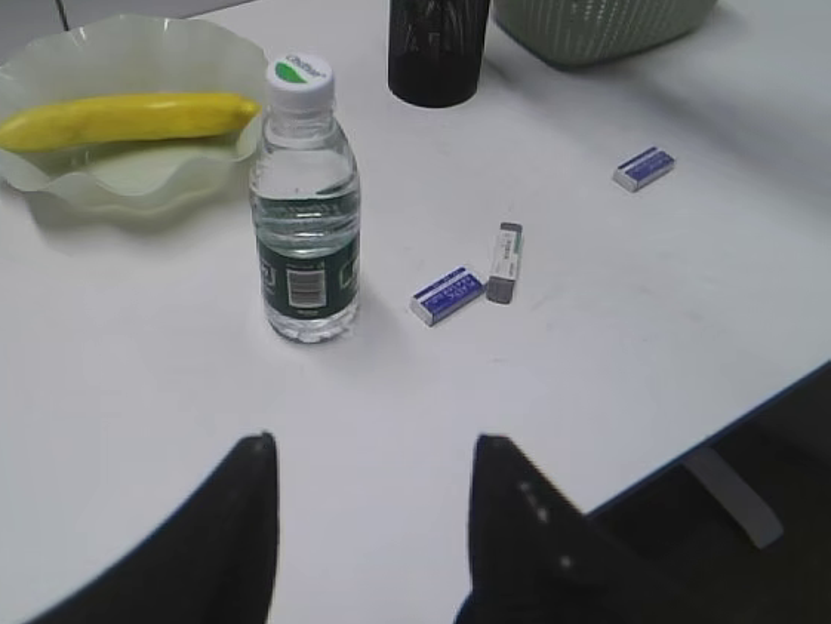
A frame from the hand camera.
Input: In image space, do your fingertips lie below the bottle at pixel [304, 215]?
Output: yes
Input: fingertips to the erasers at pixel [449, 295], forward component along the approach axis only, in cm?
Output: 32.4
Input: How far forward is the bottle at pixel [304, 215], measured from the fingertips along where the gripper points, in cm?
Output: 25.4
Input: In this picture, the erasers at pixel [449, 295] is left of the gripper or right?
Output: right
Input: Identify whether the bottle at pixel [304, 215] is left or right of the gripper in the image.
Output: left
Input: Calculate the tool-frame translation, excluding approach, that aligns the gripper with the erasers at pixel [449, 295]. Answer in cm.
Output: right by 5.3 / down by 8.9
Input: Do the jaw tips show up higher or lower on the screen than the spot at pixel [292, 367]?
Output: lower
